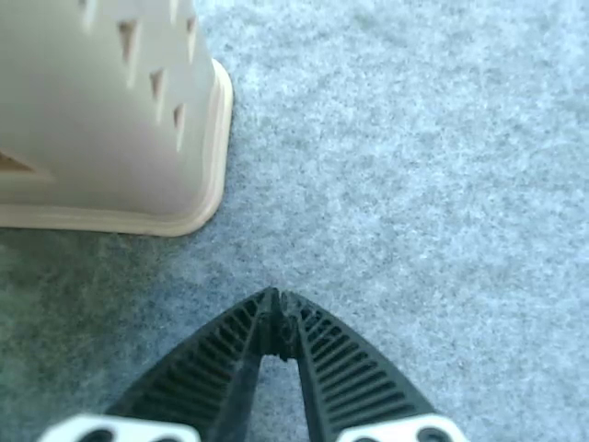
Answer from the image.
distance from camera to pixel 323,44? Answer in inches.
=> 6.7
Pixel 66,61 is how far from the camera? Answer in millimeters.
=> 64
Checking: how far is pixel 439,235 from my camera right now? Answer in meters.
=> 0.151
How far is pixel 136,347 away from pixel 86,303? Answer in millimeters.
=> 24
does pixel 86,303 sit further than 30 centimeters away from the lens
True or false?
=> false
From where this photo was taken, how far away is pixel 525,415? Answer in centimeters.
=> 13.7
